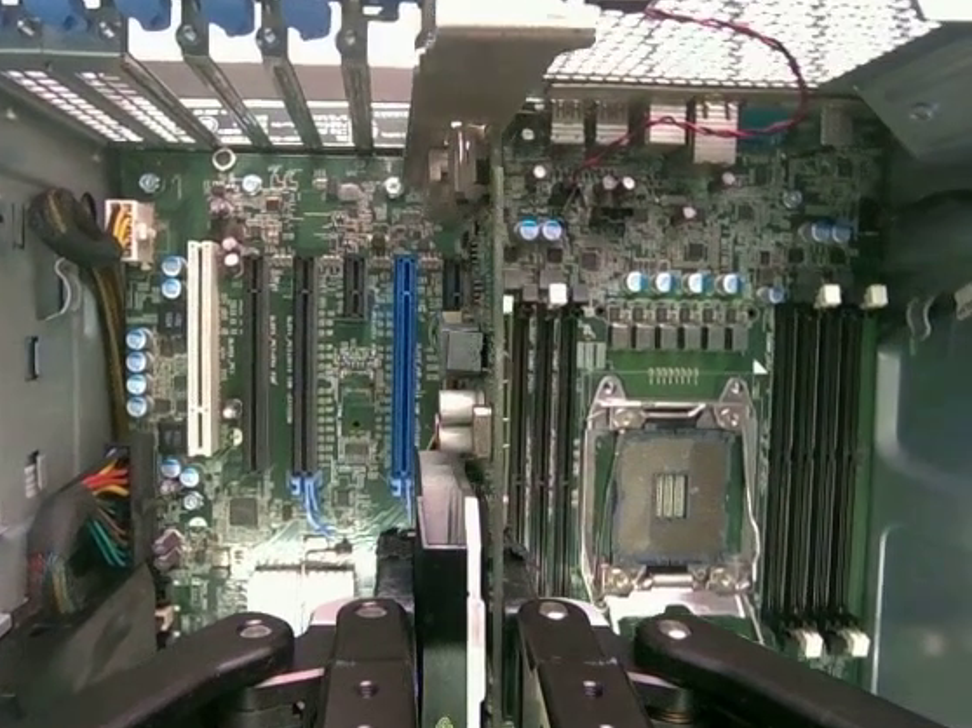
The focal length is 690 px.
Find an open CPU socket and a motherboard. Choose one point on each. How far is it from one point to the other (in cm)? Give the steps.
Open CPU socket: pixel (666, 500), depth ~ 29.5 cm
Motherboard: pixel (676, 267), depth ~ 29.1 cm
Gap in the image plane ~ 10.0 cm
Depth gap = 29.5 - 29.1 = 0.4 cm
Straight-line distance = sqrt(gap in the image plane**2 + depth gap**2) = sqrt(10.0**2 + 0.4**2) = 10.0 cm
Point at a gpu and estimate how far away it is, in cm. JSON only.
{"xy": [448, 577], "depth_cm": 11.7}
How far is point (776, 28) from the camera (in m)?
0.197
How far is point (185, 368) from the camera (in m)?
0.286
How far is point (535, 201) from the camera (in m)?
0.287
